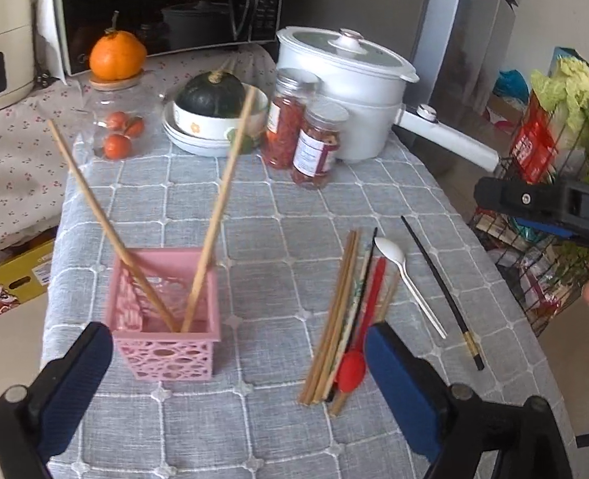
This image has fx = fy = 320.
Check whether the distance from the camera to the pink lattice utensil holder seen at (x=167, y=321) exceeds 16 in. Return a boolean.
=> False
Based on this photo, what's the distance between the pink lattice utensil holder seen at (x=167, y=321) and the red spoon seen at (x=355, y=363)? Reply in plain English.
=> ~7 in
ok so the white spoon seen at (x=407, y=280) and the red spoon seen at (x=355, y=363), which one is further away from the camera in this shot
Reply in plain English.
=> The white spoon.
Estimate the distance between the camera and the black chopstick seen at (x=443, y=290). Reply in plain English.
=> 15 in from the camera.
